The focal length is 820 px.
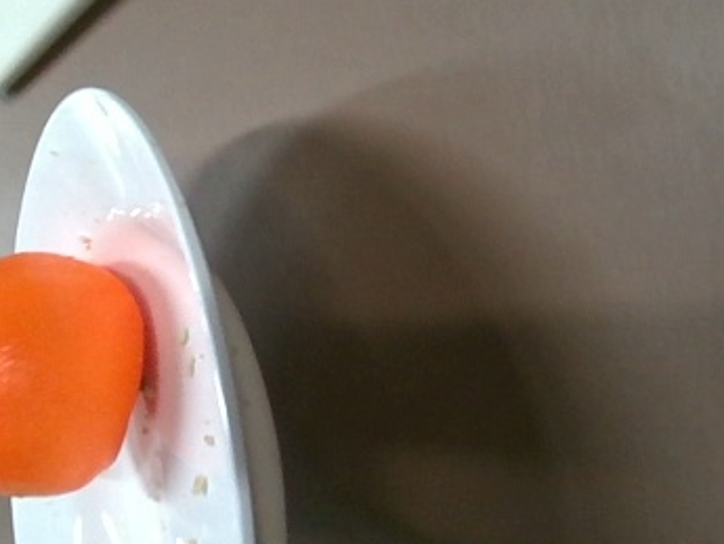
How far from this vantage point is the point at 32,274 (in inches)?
9.56

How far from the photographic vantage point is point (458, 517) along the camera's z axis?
19.8 centimetres

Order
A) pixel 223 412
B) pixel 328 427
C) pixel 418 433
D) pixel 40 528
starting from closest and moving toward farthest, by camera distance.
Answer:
pixel 223 412 → pixel 418 433 → pixel 328 427 → pixel 40 528

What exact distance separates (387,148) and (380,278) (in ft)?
0.11

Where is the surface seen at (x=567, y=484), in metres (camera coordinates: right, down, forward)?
(0.043, 0.045, 0.173)

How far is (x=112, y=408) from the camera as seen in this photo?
0.24 metres

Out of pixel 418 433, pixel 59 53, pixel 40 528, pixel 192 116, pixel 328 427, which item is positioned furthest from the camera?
pixel 59 53

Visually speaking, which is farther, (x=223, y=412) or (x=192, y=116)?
(x=192, y=116)

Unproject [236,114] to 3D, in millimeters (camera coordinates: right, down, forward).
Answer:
(-40, -50, 257)

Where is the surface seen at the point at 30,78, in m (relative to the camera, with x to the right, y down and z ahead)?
(-0.163, -0.095, 0.393)

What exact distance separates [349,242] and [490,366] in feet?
0.18

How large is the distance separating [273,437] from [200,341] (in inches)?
2.65

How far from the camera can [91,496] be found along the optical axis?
29.1 cm

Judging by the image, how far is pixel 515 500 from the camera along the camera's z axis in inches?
7.25

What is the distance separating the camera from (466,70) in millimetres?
185

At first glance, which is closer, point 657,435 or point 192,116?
point 657,435

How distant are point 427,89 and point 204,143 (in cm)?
10.4

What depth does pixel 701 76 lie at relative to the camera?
14.5 cm

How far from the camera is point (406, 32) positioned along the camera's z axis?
0.20 metres

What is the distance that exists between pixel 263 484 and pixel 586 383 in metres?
0.07

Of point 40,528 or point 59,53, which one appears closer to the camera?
point 40,528

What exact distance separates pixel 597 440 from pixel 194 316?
11.6 centimetres

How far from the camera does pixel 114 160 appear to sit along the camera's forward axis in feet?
0.78
